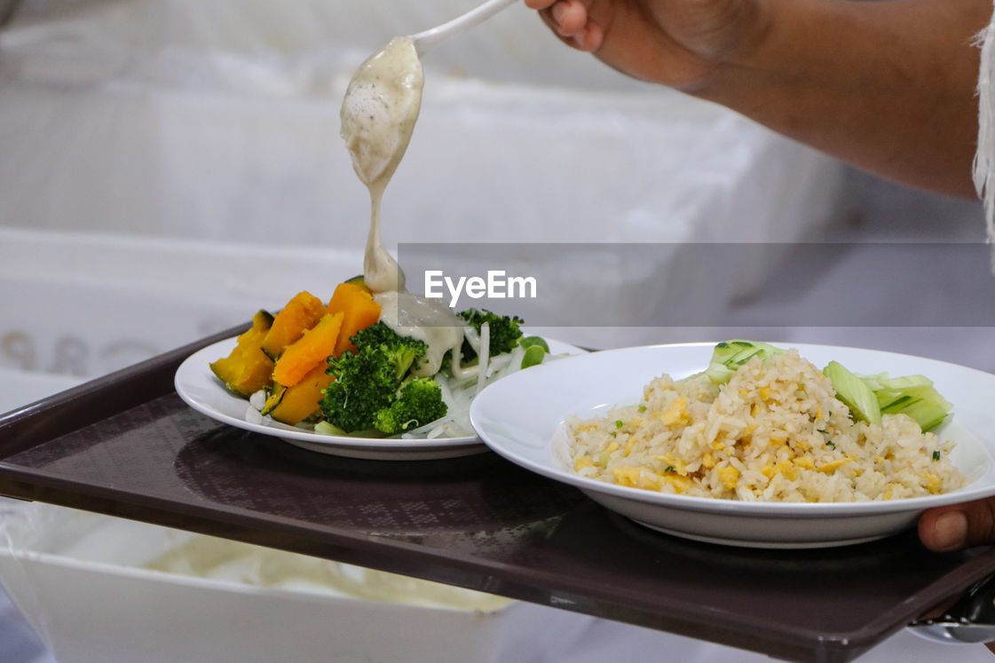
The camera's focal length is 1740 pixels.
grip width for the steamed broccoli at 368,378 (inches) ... 1.9
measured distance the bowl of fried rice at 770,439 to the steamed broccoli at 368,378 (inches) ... 7.2
